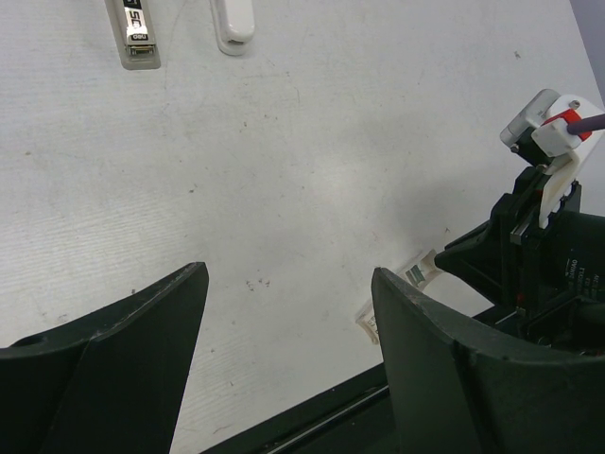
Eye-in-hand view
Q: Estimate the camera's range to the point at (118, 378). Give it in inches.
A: 3 inches
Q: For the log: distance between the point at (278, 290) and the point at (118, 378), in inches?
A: 11 inches
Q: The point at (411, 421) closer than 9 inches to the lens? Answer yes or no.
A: Yes
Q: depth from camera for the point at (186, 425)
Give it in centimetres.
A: 30 centimetres
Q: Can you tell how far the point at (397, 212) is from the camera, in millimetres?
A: 415 millimetres
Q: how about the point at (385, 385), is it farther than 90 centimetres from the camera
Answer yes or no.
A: No
